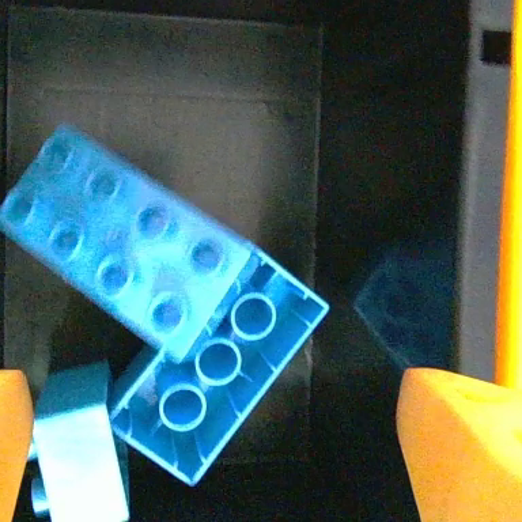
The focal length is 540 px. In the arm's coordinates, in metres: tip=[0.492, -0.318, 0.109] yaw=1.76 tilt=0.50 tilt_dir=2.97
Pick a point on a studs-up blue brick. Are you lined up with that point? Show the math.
Studs-up blue brick: pixel (123, 239)
Spot straight below the gripper: (181, 339)
Offset right in the picture ~ -0.015 m
Offset up in the picture ~ 0.025 m
Picture right, in the arm's axes = (cos(yaw), sin(yaw)) = (cos(1.76), sin(1.76)) = (-0.188, 0.982)
Picture up, in the arm's axes = (-sin(yaw), cos(yaw)) = (-0.982, -0.188)
Move = offset right * picture right + offset up * picture up = -0.015 * (-0.188, 0.982) + 0.025 * (-0.982, -0.188) = (-0.022, -0.019) m
Goal = tip + move = (0.492, -0.318) + (-0.022, -0.019) = (0.470, -0.337) m
Length of the move = sqrt((-0.022)**2 + (-0.019)**2) = 0.029 m
Lined up (within 0.02 m)? 0.029 >= 0.02, so no
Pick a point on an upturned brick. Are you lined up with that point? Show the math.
Upturned brick: pixel (220, 379)
Spot straight below the gripper: (181, 339)
Offset right in the picture ~ 0.012 m
Offset up in the picture ~ -0.015 m
Picture right, in the arm's axes = (cos(yaw), sin(yaw)) = (cos(1.76), sin(1.76)) = (-0.188, 0.982)
Picture up, in the arm's axes = (-sin(yaw), cos(yaw)) = (-0.982, -0.188)
Move = offset right * picture right + offset up * picture up = 0.012 * (-0.188, 0.982) + (-0.015) * (-0.982, -0.188) = (0.012, 0.015) m
Goal = tip + move = (0.492, -0.318) + (0.012, 0.015) = (0.504, -0.303) m
Length of the move = sqrt(0.012**2 + 0.015**2) = 0.019 m
Lined up (within 0.02 m)? 0.019 < 0.02, so yes
